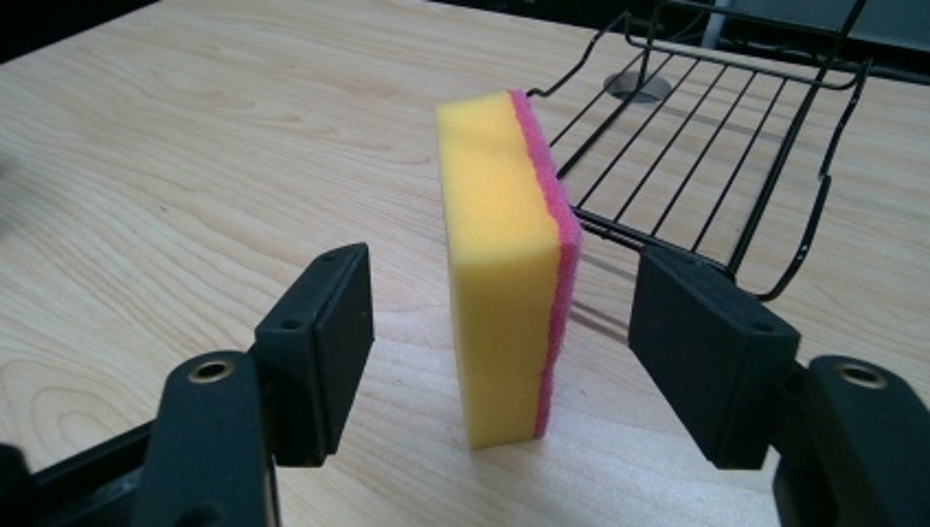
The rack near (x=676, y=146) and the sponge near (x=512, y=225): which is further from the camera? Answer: rack
